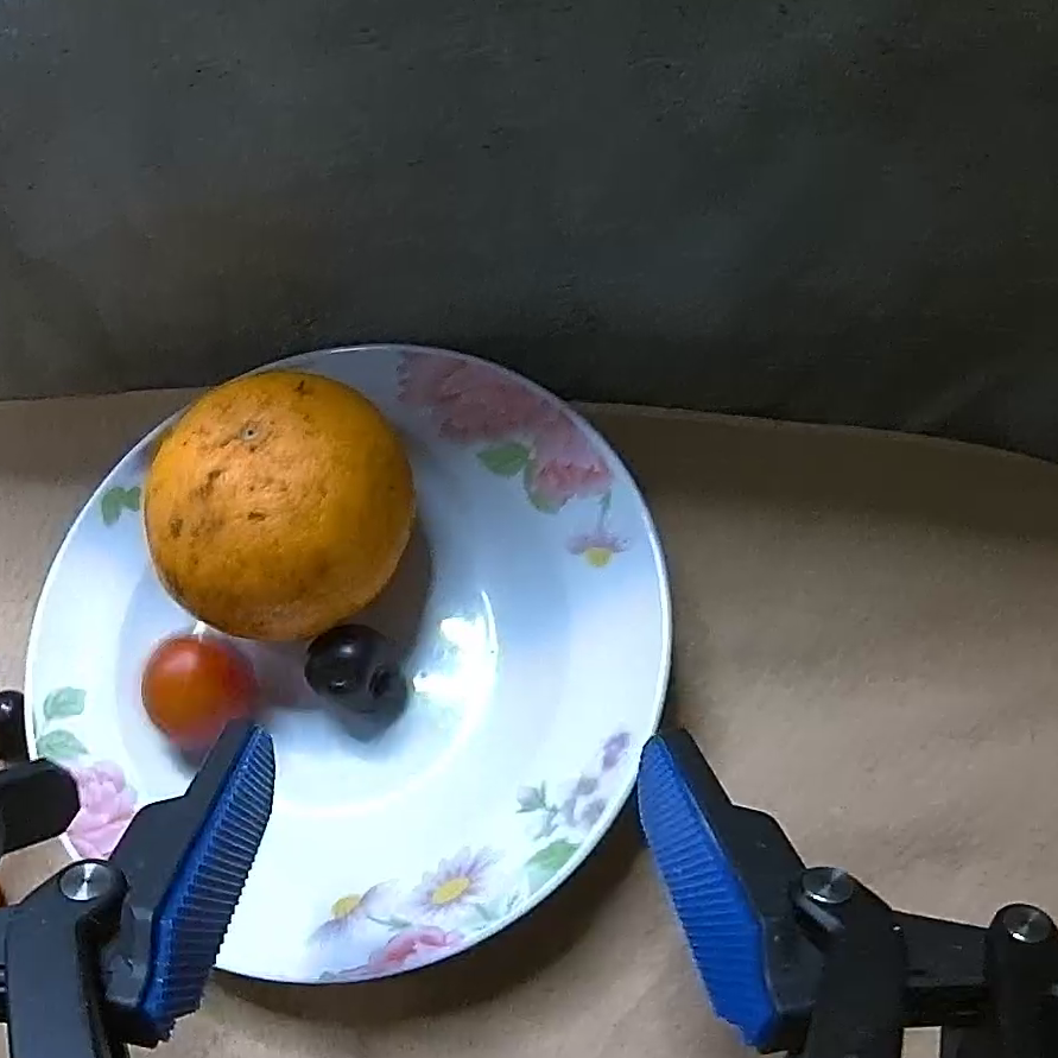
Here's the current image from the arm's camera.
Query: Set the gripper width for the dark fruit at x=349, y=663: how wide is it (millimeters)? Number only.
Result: 26
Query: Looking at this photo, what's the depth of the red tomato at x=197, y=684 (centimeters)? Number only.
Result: 19
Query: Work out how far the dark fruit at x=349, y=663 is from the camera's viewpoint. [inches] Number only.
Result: 7
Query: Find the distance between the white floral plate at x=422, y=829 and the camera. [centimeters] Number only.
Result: 17
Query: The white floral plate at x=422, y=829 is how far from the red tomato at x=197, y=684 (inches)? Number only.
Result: 3
